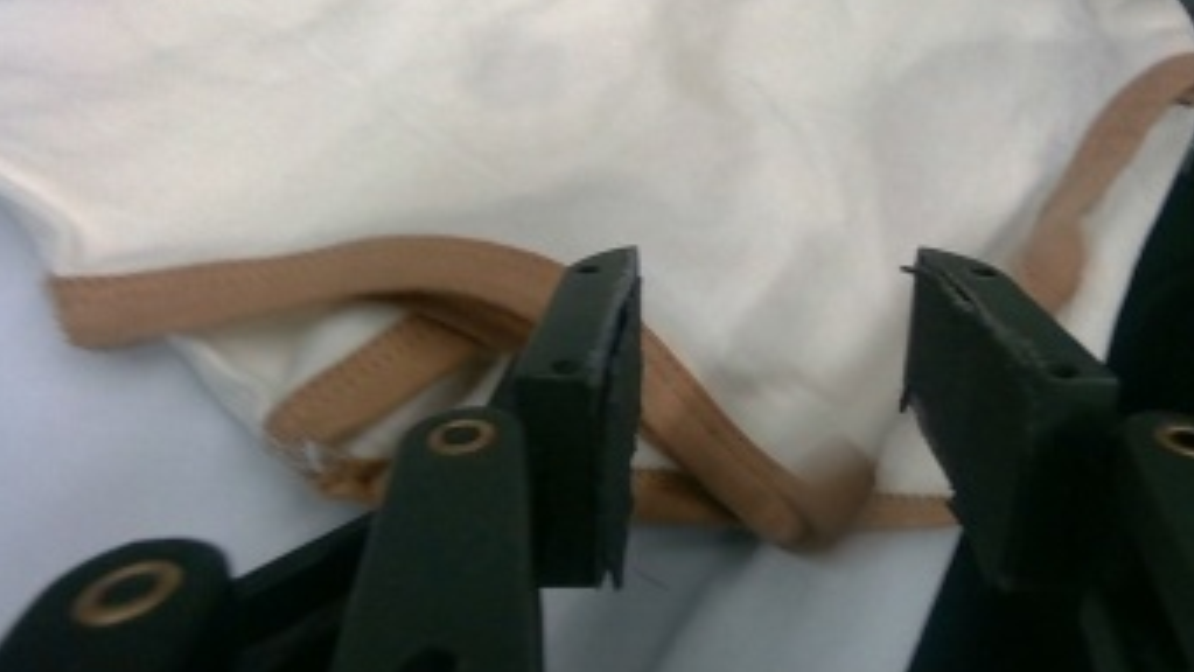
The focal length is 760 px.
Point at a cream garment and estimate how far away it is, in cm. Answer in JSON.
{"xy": [775, 61], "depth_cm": 19.4}
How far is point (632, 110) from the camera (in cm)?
17.7
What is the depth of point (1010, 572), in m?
0.075
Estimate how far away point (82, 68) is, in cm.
15.3
